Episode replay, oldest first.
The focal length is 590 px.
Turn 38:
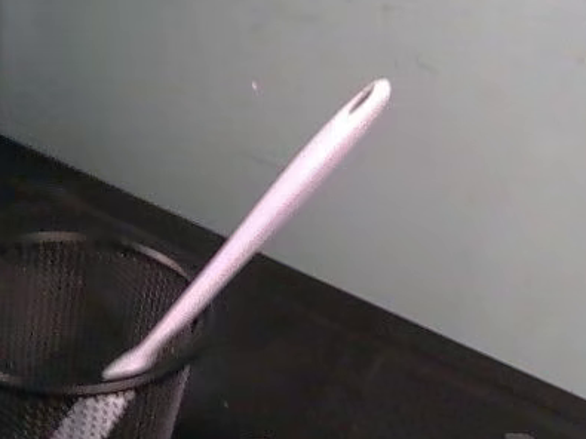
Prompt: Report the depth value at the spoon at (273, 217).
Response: approx. 199 millimeters

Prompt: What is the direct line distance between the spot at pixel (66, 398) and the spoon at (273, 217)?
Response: approx. 83 millimeters

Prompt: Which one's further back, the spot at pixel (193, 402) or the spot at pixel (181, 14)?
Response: the spot at pixel (181, 14)

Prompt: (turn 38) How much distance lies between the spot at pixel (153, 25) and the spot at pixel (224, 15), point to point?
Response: approx. 103 millimeters

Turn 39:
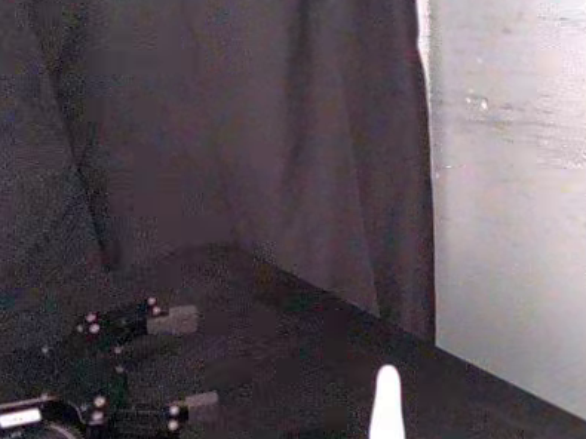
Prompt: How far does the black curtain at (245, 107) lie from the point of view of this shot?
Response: approx. 830 millimeters

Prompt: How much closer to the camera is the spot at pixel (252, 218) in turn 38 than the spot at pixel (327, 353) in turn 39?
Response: 362 millimeters

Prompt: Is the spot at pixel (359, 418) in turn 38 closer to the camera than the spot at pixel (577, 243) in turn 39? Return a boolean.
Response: true

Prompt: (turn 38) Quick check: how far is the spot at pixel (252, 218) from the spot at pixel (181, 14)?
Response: approx. 615 millimeters

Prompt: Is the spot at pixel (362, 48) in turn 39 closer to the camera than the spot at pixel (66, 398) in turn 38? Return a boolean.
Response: false

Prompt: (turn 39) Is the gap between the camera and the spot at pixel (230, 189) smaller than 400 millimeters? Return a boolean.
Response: false

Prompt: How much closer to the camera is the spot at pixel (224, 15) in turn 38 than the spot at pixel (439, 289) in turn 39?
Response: 218 millimeters

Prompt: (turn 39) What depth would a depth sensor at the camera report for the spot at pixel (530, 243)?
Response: approx. 778 millimeters

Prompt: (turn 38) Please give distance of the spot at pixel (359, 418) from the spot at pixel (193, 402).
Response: approx. 94 millimeters

